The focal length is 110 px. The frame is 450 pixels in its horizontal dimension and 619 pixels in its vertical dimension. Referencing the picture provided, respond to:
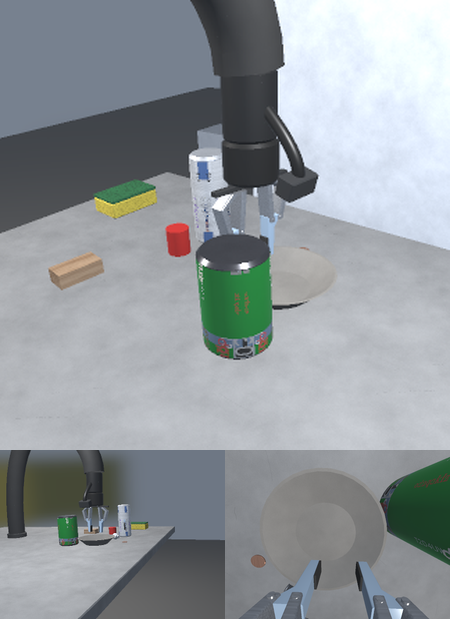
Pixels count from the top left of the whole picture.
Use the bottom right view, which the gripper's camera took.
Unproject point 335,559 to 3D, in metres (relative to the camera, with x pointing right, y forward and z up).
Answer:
(-0.003, 0.149, -0.035)

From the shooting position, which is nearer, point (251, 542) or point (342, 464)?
point (342, 464)

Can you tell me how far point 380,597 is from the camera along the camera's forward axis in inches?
2.49

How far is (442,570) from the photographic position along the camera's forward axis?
161 millimetres

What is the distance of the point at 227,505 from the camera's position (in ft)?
0.433

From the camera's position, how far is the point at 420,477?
76 millimetres

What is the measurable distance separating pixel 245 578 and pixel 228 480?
135 mm

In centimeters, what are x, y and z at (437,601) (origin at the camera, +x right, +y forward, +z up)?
(16.6, 17.7, -11.1)

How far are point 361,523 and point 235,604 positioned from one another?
0.237m

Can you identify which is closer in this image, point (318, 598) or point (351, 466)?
point (351, 466)

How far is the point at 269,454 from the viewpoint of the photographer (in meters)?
0.118

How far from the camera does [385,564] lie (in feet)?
0.515

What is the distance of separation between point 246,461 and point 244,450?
1.1 cm

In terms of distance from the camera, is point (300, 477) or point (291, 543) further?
point (291, 543)

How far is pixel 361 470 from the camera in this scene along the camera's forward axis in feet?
0.405

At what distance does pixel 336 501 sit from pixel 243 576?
6.92 inches

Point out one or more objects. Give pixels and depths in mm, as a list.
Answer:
- coin (258,561): 151 mm
- plate (323,526): 136 mm

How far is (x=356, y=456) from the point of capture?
4.72 inches
